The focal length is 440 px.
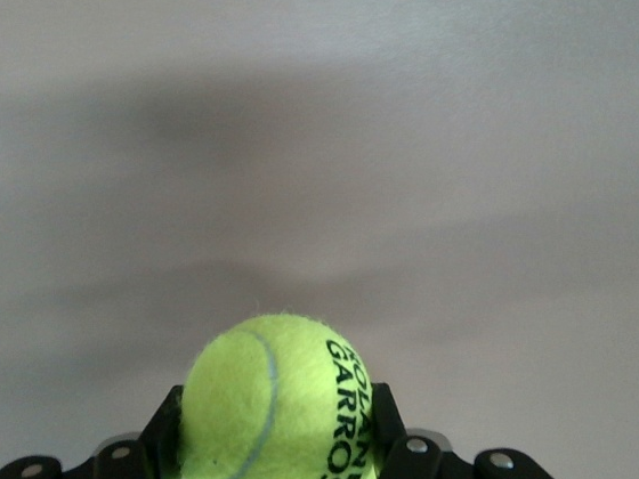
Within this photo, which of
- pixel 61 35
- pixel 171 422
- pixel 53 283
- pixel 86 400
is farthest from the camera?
pixel 86 400

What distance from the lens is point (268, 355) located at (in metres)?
0.126

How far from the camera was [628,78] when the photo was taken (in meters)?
0.199

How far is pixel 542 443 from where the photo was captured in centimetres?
27.2

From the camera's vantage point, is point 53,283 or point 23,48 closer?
point 23,48

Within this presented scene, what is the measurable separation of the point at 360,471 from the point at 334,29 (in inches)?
6.61

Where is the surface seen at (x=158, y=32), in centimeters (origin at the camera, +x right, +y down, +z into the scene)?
(-6.9, -8.8, 18.5)

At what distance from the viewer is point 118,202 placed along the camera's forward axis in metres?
0.210

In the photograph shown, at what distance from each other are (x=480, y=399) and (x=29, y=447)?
0.271m

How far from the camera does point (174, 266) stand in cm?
22.2

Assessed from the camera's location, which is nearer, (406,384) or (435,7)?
(435,7)

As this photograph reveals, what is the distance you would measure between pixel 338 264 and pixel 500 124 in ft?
0.330

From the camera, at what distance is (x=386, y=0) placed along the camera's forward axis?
185 millimetres

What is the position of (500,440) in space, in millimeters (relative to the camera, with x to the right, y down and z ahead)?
(111, 123, 270)

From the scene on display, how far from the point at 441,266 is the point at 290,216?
8.1 centimetres

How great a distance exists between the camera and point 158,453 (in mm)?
116

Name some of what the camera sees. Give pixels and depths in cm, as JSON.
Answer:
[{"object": "tennis ball", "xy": [274, 410], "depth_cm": 11.6}]

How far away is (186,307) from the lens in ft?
0.756
